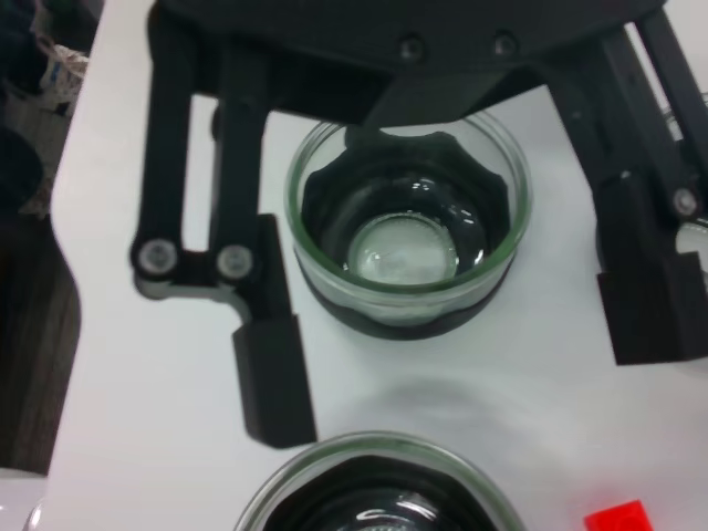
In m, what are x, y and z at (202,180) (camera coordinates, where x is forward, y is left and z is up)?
(0.267, 0.063, 0.035)

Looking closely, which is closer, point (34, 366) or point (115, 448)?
point (115, 448)

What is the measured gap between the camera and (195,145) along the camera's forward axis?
0.903 ft

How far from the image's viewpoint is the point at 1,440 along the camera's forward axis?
99.6cm

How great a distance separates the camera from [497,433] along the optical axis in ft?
0.71

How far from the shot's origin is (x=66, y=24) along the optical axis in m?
1.24

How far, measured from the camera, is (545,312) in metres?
0.23

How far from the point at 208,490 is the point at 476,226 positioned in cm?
12.5

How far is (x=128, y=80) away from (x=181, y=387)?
5.65 inches

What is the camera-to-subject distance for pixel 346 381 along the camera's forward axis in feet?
0.74

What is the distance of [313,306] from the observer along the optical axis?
24.0 cm

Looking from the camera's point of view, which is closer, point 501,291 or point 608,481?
point 608,481

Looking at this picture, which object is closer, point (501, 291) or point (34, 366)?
point (501, 291)

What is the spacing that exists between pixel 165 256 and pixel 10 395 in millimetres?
1060

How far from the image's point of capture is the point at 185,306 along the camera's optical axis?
242 millimetres

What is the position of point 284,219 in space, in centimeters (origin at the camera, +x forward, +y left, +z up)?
(25.6, 2.9, 1.9)

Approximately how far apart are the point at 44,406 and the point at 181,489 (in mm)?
913

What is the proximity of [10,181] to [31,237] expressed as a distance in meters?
0.17

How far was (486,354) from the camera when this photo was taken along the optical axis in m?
0.23

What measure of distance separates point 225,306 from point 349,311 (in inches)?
2.24

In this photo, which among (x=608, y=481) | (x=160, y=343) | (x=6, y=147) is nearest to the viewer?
(x=608, y=481)

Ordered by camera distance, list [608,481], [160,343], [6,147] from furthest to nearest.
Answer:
[6,147]
[160,343]
[608,481]

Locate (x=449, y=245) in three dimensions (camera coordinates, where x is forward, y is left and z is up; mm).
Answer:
(247, -33, 9)
